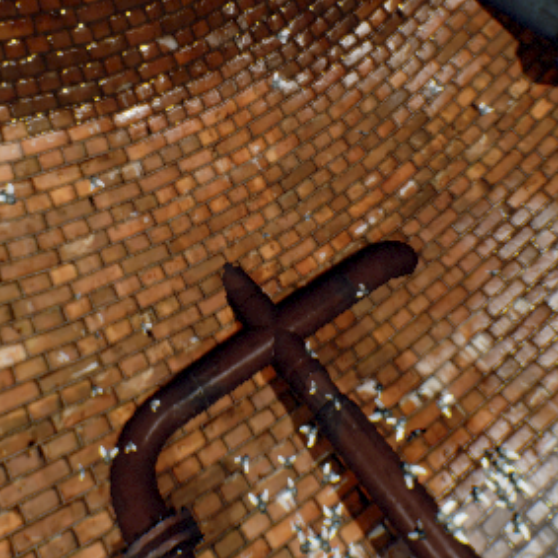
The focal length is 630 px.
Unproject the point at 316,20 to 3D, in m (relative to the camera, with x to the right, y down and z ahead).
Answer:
(0.22, -1.53, 3.51)

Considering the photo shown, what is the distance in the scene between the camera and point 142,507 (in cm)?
301

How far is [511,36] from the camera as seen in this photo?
3.79 m

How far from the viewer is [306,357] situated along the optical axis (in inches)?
133

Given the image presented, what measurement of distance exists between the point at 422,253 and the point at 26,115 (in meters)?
2.42

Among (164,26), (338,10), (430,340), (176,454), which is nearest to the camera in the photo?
(164,26)

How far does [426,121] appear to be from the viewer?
154 inches

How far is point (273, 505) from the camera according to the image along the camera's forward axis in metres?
3.34

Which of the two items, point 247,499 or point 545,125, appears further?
point 545,125

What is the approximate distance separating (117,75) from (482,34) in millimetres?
2266

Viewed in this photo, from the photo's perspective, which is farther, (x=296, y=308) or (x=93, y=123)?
(x=296, y=308)

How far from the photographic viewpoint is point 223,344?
3.57 metres

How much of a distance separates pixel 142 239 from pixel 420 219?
5.61 ft

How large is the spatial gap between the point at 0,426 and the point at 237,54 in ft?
7.23

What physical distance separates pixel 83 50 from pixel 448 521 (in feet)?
8.65

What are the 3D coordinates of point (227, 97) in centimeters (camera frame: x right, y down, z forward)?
(-30, -105, 346)

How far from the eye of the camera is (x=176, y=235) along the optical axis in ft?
11.5

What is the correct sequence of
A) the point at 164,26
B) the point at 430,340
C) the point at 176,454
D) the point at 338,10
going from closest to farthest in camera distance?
1. the point at 164,26
2. the point at 176,454
3. the point at 338,10
4. the point at 430,340

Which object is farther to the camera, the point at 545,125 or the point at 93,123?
the point at 545,125

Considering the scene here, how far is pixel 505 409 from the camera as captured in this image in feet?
12.1

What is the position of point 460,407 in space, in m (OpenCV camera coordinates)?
(0.97, 0.64, 3.70)

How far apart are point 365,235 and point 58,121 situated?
6.31 ft

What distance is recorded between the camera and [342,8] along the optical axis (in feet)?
11.6
